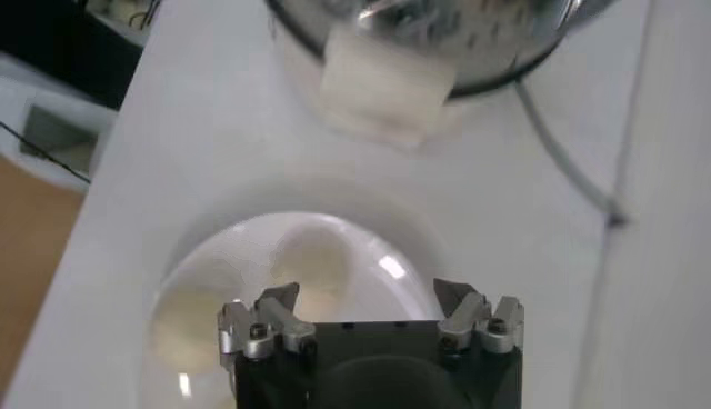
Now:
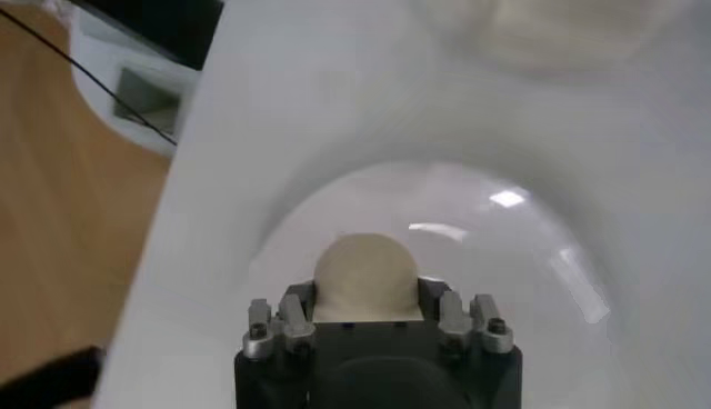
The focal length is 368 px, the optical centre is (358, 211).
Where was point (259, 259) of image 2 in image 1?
[156, 298]
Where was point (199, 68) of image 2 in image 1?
[115, 109]
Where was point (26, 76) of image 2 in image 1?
out of view
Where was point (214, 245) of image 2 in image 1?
[116, 286]
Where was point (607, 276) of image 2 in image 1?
hidden
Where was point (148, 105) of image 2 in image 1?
[59, 143]
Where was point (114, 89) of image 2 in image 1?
[22, 129]
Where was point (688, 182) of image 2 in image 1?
[498, 224]
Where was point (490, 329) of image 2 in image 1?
on the gripper
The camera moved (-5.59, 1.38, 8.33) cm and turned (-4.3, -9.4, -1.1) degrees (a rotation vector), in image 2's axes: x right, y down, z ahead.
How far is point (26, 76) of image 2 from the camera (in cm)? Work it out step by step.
Match in image 1: out of view, so can't triangulate
Depth by eye ≈ 117.8 cm
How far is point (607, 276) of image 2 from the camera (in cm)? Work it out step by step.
Match in image 1: hidden, so can't triangulate
Depth by eye ≈ 32.4 cm
